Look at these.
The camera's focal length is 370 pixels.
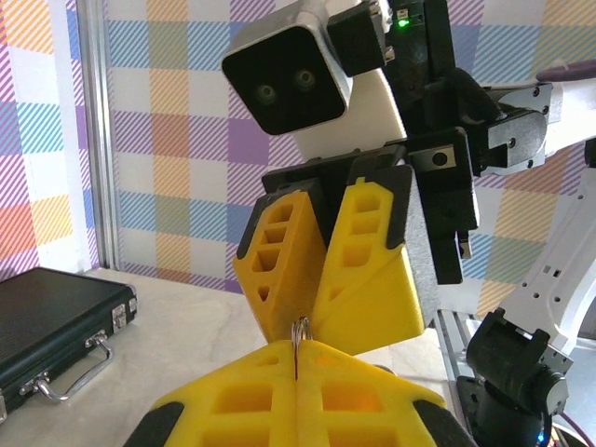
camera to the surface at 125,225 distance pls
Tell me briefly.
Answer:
About 85.5 centimetres from the camera.
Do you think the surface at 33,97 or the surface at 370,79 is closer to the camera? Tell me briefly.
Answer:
Looks like the surface at 370,79.
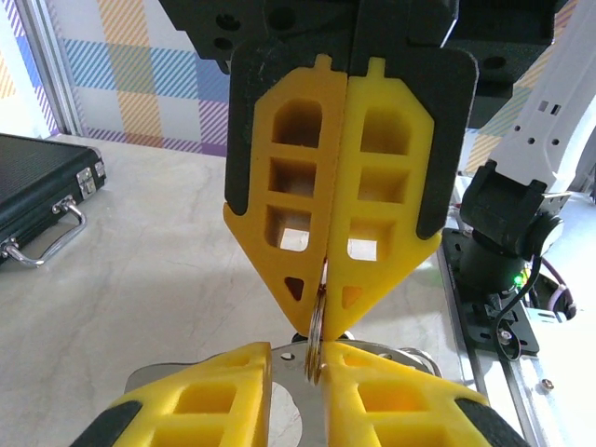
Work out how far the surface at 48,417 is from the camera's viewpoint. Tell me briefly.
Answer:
Looks like 28.5 centimetres.
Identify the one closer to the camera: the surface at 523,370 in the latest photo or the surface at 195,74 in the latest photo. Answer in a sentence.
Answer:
That's the surface at 523,370 in the latest photo.
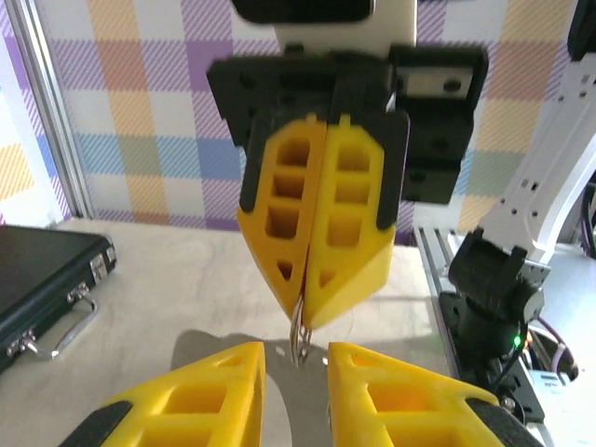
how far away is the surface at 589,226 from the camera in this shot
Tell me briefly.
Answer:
Roughly 61.8 centimetres.
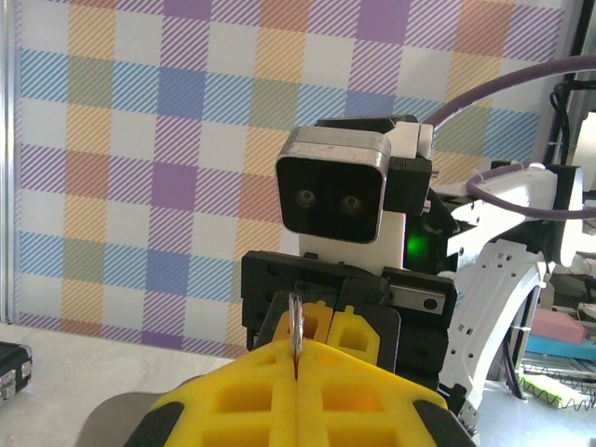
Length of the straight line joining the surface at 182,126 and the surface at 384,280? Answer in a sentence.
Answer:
I get 62.3 centimetres.
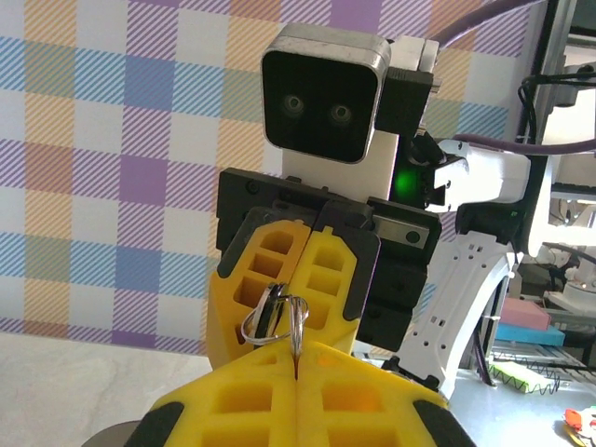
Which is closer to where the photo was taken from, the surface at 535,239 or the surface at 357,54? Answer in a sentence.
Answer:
Pretty sure it's the surface at 357,54.
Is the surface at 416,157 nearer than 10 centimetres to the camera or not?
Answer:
No
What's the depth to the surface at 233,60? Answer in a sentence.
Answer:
The surface at 233,60 sits about 64.6 centimetres away.
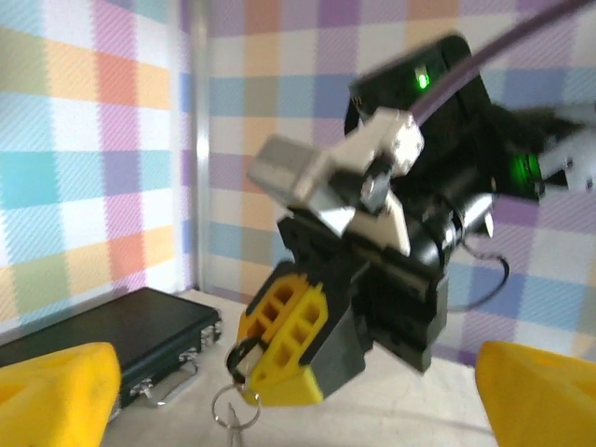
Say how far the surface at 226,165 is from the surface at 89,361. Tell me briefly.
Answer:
Around 84.1 centimetres, point to point.
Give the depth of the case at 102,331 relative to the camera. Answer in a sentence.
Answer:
It's about 57.8 centimetres away.
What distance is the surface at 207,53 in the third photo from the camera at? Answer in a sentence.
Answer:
That's 65.0 centimetres.
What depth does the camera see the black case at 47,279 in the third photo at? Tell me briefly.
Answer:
Maybe 46.5 centimetres.
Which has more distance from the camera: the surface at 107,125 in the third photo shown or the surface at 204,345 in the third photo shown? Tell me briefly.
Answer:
Farther: the surface at 107,125 in the third photo shown
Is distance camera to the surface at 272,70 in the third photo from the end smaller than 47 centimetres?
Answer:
No
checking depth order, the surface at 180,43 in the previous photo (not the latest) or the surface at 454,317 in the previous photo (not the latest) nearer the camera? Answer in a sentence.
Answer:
It looks like the surface at 454,317 in the previous photo (not the latest) is nearer.
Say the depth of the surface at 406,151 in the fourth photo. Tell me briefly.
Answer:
Approximately 14.0 centimetres.
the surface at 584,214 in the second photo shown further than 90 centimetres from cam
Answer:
No
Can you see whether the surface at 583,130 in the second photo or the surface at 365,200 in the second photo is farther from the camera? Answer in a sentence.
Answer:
That would be the surface at 583,130 in the second photo.
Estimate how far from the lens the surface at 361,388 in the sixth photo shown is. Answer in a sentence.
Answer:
The depth is 57.6 centimetres.
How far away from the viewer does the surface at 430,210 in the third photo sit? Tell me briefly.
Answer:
About 71.5 centimetres.
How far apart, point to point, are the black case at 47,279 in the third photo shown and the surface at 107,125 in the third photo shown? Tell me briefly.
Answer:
Around 39.9 centimetres.
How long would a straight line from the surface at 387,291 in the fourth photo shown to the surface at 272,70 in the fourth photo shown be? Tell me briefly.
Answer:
Around 59.8 centimetres.
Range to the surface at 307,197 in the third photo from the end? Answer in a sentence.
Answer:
The camera is 14.5 centimetres from the surface at 307,197 in the third photo from the end.
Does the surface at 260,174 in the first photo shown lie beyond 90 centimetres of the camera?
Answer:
No
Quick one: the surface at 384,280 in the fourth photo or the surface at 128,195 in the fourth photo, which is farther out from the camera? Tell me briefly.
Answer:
The surface at 128,195 in the fourth photo, I'd say.
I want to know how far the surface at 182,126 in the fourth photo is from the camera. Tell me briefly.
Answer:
69.1 centimetres, roughly.
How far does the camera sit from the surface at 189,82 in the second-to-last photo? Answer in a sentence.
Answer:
It's about 65.3 centimetres away.
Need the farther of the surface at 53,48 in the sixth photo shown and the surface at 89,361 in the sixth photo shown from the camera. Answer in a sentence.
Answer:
My answer is the surface at 53,48 in the sixth photo shown.
